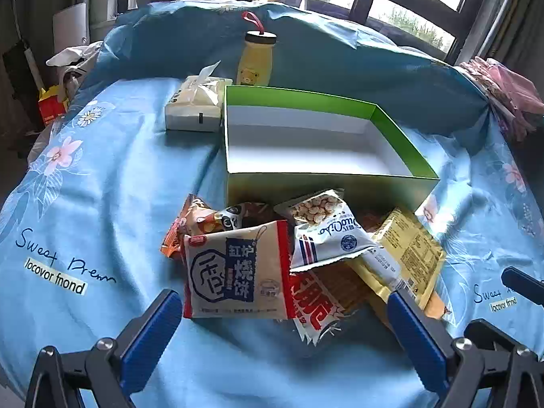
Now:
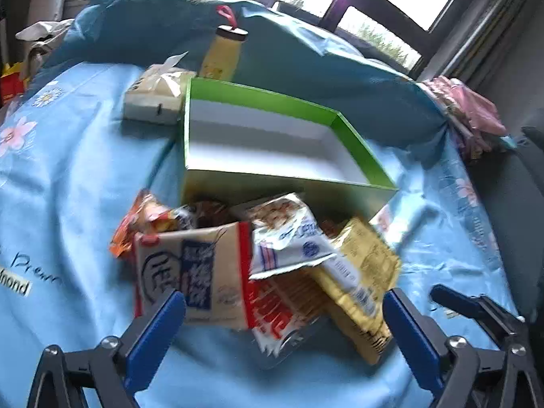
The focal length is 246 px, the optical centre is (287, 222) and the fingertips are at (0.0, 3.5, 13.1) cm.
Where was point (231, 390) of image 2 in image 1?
[270, 378]
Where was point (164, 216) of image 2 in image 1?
[210, 217]
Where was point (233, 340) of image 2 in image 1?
[275, 330]
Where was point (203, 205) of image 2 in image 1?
[246, 206]
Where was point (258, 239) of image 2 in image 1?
[299, 235]
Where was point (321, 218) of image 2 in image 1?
[364, 212]
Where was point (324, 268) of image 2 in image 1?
[363, 260]
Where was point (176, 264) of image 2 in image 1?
[221, 261]
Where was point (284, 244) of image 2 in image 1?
[324, 239]
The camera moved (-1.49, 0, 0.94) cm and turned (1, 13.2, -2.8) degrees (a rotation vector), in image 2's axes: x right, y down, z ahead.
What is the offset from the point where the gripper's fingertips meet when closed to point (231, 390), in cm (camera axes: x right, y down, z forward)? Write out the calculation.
In image 1: (270, 378)
Lens distortion: too large to triangulate
Depth by eye ≈ 14.6 cm
Right of the camera ≈ -4.2 cm
Down from the camera ≈ 12.4 cm
Offset = (right, down, depth) - fingertips = (-4.2, 12.4, 14.6) - (0.0, 3.5, 13.1) = (-4.2, 8.9, 1.5) cm
Is that point where the fingertips would close? no
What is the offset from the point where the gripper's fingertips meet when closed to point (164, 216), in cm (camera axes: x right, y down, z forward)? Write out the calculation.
In image 1: (210, 217)
Lens distortion: too large to triangulate
Depth by eye ≈ 16.8 cm
Right of the camera ≈ -9.3 cm
Down from the camera ≈ -0.5 cm
Offset = (right, down, depth) - fingertips = (-9.3, -0.5, 16.8) - (0.0, 3.5, 13.1) = (-9.3, -4.0, 3.7) cm
Is that point where the fingertips would close? no
